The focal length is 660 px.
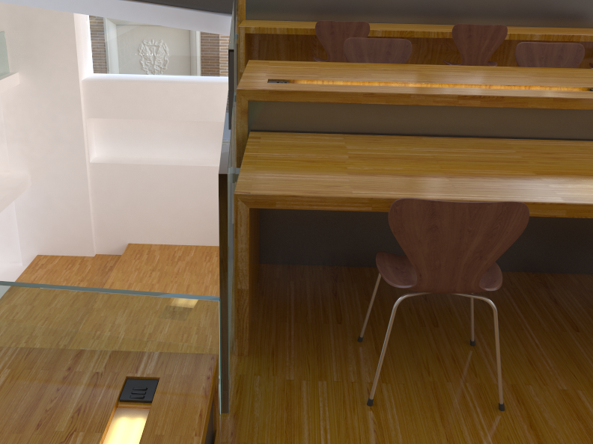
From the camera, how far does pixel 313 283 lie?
9.29 ft

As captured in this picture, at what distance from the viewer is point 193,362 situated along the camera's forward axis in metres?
1.88

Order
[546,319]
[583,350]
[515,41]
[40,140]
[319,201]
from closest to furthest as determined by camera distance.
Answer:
[319,201], [583,350], [546,319], [515,41], [40,140]

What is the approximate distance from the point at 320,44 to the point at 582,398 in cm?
385

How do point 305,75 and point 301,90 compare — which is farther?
point 305,75

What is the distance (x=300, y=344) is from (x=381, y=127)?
1.00 meters

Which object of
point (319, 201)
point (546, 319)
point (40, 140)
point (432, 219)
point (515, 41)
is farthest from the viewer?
point (40, 140)

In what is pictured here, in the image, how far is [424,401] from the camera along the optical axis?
213cm

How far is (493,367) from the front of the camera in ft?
7.60

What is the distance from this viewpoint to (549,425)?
205 centimetres

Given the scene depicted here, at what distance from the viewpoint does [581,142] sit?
9.12 ft

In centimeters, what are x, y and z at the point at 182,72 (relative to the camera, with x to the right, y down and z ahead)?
(-221, -289, 1269)

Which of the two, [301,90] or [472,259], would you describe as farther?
[301,90]

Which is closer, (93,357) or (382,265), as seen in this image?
(93,357)

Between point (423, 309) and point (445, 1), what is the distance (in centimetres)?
344

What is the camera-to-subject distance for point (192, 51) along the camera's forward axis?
12.5 meters

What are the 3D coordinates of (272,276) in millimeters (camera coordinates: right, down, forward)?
(-106, 238, 2877)

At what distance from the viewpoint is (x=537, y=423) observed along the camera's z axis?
2053 mm

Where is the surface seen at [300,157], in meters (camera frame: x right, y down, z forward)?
(0.01, -0.24, 2.47)

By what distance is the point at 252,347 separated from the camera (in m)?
2.37

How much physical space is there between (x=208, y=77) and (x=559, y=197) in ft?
36.8

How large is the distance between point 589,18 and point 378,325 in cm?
402

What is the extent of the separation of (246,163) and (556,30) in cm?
377
